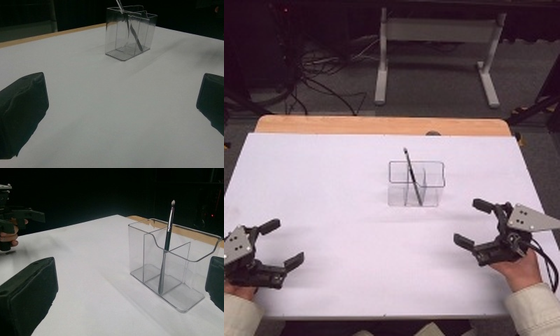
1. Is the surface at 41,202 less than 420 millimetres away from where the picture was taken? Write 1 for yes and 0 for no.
0
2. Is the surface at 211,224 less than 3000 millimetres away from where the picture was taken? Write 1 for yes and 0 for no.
1
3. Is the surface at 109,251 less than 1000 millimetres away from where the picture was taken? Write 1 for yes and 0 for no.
1
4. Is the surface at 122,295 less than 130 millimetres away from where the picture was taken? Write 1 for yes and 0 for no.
0
